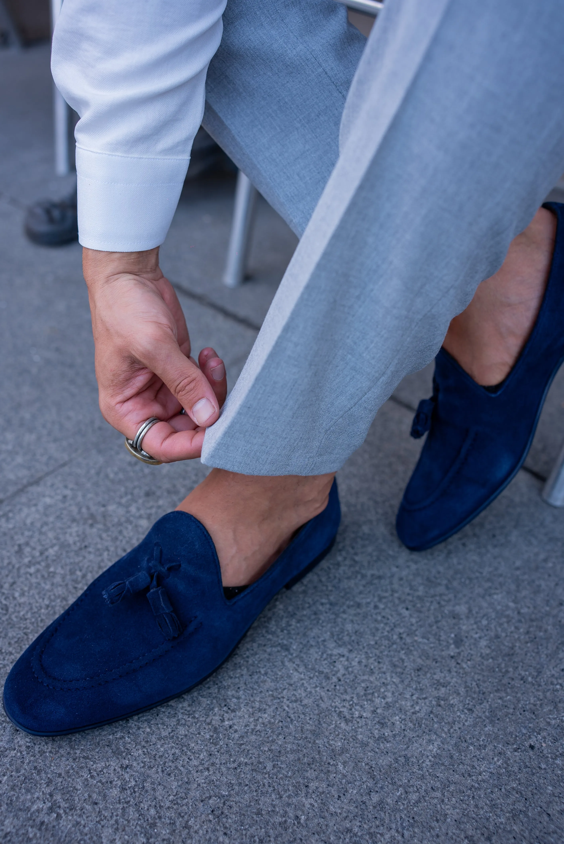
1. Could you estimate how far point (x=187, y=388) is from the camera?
54.1 centimeters.
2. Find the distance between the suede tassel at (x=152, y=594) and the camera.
56.2 centimeters.
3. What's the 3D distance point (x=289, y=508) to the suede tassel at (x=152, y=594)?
12.9 centimeters.
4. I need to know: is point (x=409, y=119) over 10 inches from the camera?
Yes.
